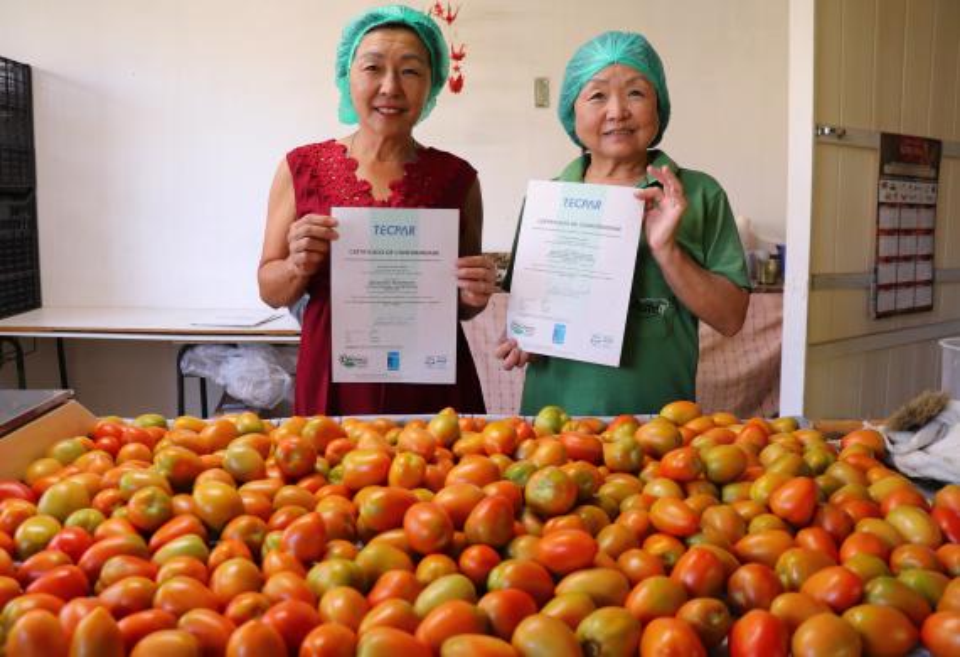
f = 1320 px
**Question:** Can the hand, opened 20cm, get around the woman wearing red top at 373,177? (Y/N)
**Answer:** N

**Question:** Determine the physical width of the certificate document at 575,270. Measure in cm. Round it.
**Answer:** 18cm

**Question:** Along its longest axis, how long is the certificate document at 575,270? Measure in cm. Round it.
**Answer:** around 27cm

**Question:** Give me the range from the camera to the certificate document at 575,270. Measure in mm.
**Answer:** It's 2045mm away.

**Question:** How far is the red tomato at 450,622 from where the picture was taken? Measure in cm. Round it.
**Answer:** Around 135cm.

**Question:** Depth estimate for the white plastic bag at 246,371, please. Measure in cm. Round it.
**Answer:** The white plastic bag at 246,371 sits about 362cm away.

